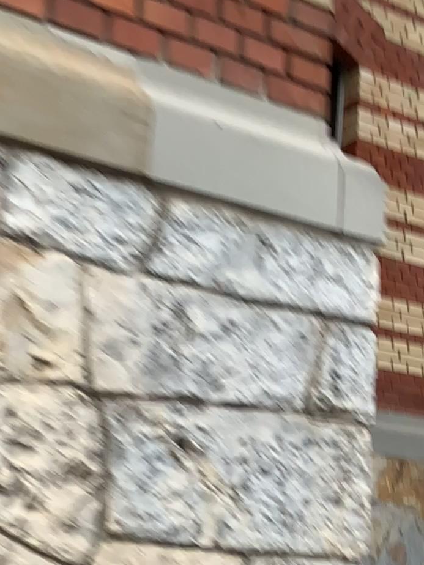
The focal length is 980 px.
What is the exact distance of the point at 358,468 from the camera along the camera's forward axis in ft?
6.73

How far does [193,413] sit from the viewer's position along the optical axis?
74.9 inches

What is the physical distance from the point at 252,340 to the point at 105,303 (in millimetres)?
332

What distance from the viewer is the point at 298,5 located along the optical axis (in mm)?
2406

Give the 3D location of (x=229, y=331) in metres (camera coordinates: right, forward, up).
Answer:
(0.04, 1.98, -0.10)

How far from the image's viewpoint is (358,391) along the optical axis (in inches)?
82.8

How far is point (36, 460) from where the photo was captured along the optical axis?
172cm

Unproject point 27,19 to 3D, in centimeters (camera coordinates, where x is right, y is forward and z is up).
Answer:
(-36, 199, 51)

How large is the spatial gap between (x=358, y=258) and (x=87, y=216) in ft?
2.09

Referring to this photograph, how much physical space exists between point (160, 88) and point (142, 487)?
0.81m

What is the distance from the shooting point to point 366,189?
2.22 metres

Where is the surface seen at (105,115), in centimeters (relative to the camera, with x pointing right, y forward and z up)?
(-20, 191, 32)

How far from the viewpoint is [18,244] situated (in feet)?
5.89

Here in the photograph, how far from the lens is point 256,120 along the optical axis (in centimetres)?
214

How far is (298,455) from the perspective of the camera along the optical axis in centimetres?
200
